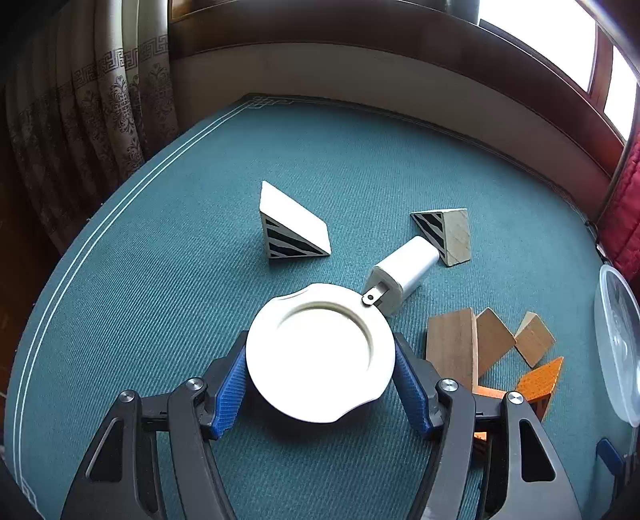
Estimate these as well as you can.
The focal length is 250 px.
| the round white lid at <320, 352> camera depth (cm) | 10.3 |
| range to the white plug adapter at <399, 273> (cm) | 12.1 |
| est. distance the white plug adapter at <399, 273> to the round white lid at <320, 352> (cm) | 5.6 |
| distance camera to the spot at pixel <240, 168> (cm) | 22.2 |
| spatial distance the spot at pixel <165, 166> to the spot at pixel <240, 168> (cm) | 10.0 |
| the spot at pixel <165, 166> z distance from camera (cm) | 22.4 |
